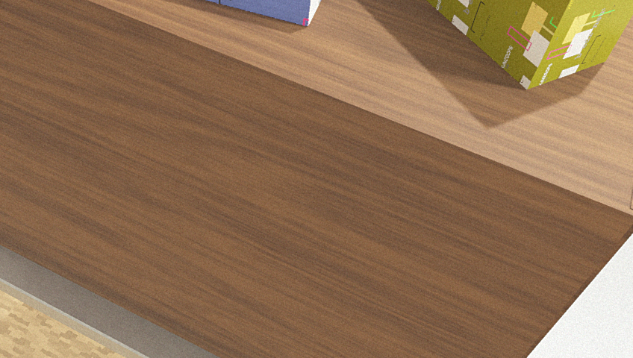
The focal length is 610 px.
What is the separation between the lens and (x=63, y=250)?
1.926 feet

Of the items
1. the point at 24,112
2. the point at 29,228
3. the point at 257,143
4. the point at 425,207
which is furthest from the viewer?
the point at 29,228

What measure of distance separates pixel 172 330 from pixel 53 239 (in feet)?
0.47

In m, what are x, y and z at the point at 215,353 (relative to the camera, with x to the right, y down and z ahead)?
(-0.099, 0.171, 0.595)

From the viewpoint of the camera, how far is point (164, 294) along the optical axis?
55.4cm

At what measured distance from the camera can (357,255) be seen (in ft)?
1.27

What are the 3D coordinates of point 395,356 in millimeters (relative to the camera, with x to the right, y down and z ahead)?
(58, 132, 450)

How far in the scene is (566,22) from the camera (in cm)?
29.8

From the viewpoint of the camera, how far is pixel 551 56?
314 millimetres

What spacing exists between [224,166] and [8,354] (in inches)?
55.13

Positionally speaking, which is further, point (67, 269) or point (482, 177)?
point (67, 269)

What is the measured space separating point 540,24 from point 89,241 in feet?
1.38

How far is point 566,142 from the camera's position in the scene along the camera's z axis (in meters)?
0.30

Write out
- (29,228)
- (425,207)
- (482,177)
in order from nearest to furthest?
(482,177), (425,207), (29,228)

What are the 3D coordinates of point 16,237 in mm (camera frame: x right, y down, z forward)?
(-306, 60, 619)

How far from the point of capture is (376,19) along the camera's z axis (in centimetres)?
35.5

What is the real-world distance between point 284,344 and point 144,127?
9.00 inches

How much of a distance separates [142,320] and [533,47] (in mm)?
467

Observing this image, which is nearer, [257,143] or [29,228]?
[257,143]

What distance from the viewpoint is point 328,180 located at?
1.146ft

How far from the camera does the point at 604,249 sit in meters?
0.29

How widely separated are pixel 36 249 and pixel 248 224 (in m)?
0.31

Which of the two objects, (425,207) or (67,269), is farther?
(67,269)
